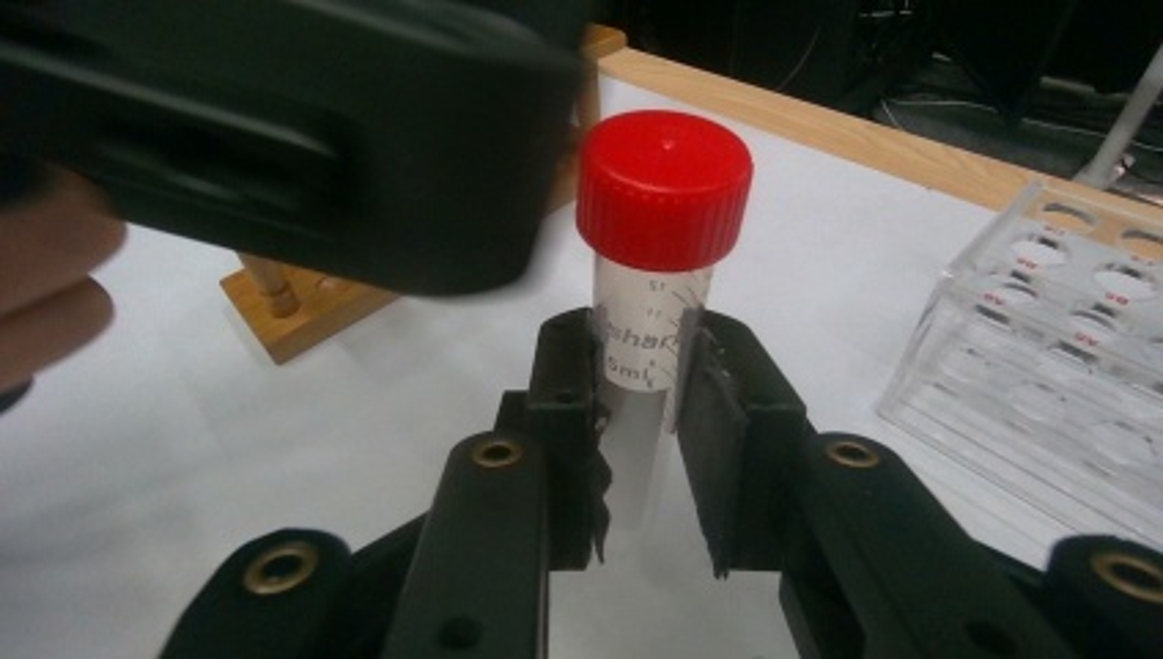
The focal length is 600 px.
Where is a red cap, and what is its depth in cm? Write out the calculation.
Position in the image: (665, 177)
Edge pixels: (580, 179), (743, 203)
Size in pixels = sqrt((743 - 580)^2 + (203 - 179)^2) = 165 px
Real size: about 1.6 cm
Depth = focal length * real size / size in pixels = 600 * 1.6 / 165 = 5.8 cm
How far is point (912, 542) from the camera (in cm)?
5.5
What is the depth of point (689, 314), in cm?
7.0
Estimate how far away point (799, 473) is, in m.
0.070
